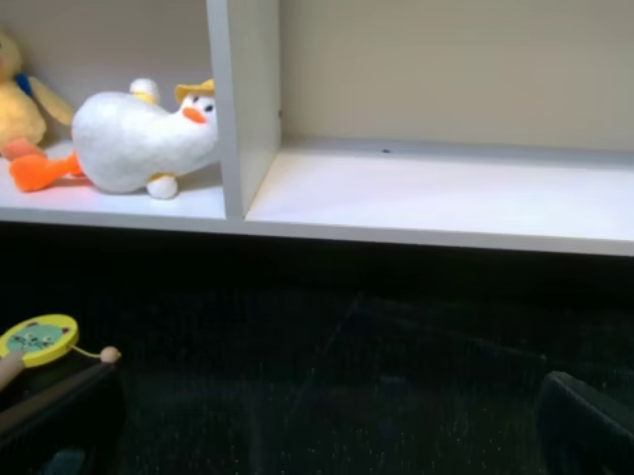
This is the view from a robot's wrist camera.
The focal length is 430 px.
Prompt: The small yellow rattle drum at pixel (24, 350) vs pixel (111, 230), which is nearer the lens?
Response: The small yellow rattle drum at pixel (24, 350)

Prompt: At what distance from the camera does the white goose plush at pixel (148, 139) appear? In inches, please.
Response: 12.5 inches

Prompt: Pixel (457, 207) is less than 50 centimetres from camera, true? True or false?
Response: True

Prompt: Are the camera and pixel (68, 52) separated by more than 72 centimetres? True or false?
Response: False

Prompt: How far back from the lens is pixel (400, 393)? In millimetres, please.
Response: 290 millimetres

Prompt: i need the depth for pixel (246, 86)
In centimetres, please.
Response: 30.2 centimetres

